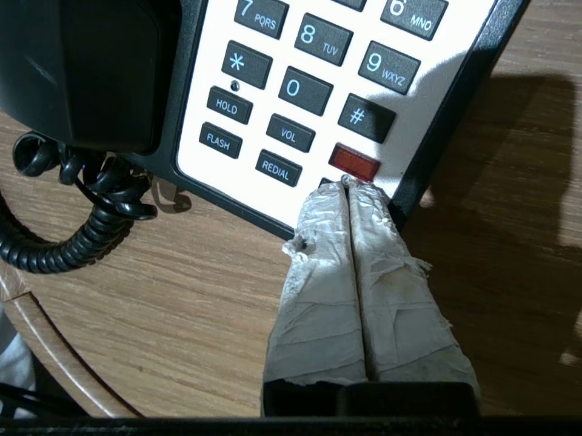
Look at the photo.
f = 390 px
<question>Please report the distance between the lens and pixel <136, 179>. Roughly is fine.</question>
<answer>15 cm</answer>
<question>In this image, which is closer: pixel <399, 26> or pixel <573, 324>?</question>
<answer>Pixel <399, 26></answer>
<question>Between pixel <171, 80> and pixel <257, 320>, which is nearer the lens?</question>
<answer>Pixel <171, 80></answer>
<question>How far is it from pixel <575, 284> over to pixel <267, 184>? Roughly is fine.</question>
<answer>11 cm</answer>
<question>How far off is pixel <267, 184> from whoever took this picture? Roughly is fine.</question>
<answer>12 cm</answer>
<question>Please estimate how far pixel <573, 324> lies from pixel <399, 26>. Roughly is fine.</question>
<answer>12 cm</answer>
